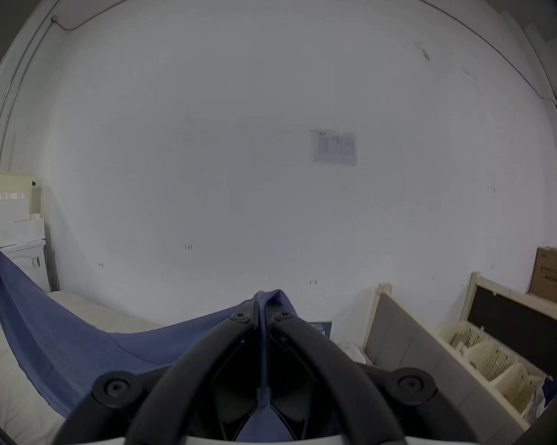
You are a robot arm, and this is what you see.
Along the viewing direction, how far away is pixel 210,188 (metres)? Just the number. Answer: 0.911
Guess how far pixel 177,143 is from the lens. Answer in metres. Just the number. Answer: 0.891
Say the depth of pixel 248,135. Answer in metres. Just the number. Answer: 0.893
